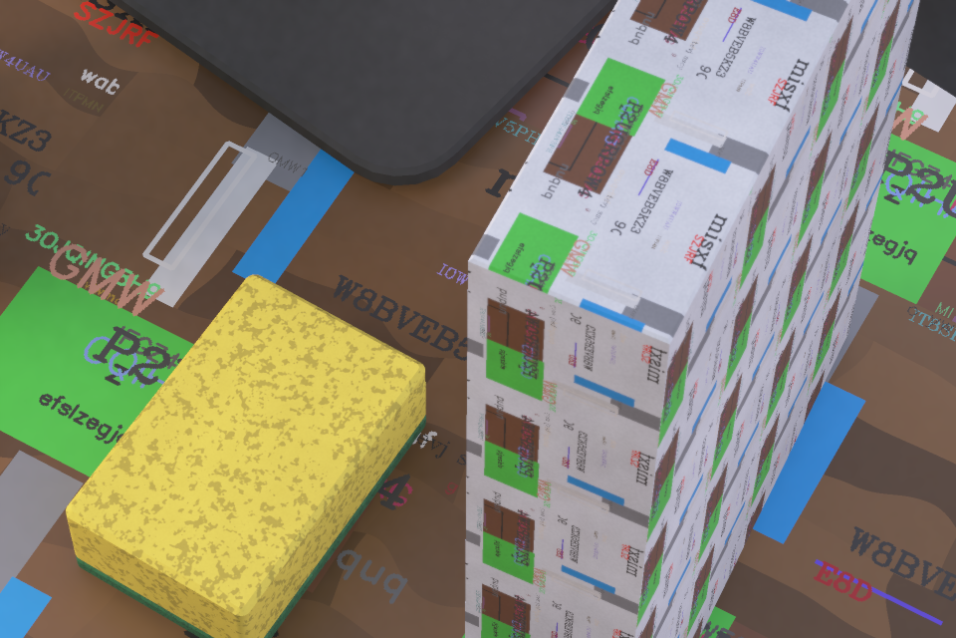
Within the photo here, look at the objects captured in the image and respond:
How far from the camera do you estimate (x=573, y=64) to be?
3.649ft

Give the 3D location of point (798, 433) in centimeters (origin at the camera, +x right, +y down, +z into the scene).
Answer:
(10.8, 3.9, 102.7)

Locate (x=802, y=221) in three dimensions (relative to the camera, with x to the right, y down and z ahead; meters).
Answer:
(0.090, -0.027, 0.841)

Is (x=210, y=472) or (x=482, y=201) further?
(x=482, y=201)

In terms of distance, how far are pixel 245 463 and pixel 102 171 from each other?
0.16 meters

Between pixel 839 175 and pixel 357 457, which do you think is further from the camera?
pixel 357 457

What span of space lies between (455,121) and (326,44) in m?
0.06

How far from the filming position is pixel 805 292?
905 mm

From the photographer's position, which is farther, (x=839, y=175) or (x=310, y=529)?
(x=310, y=529)

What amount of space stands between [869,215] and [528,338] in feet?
0.87

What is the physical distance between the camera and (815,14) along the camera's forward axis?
2.512 ft

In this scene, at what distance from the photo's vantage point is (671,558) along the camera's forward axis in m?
0.86

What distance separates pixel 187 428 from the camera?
3.240ft

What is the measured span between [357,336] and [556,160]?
27.5 centimetres

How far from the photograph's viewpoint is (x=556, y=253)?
0.73 metres

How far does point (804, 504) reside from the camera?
1.02m

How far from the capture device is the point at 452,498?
101.8cm
